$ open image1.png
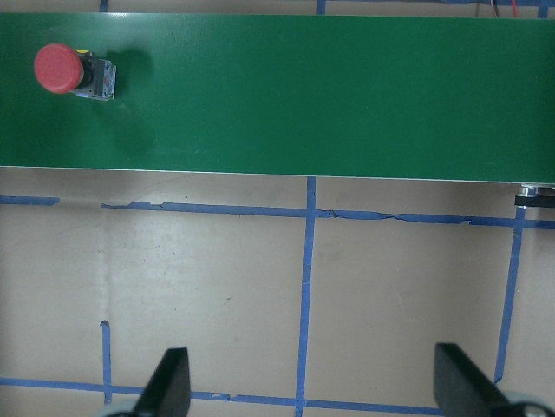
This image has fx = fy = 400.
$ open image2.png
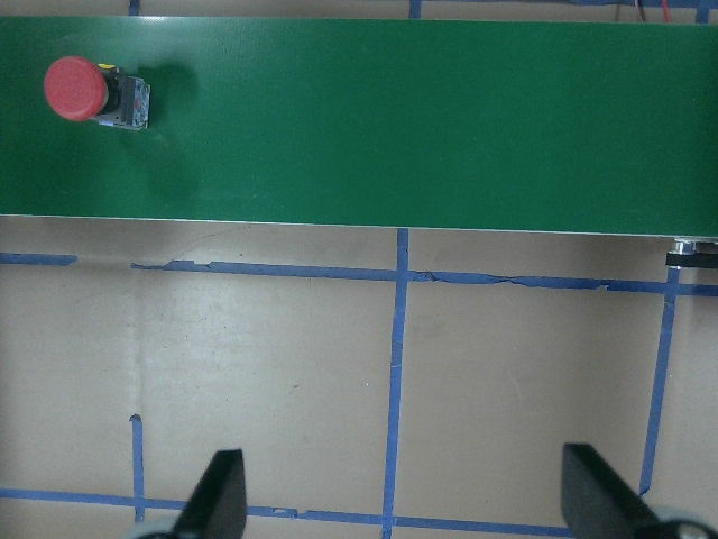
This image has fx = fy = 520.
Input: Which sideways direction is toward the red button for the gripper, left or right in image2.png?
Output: Left.
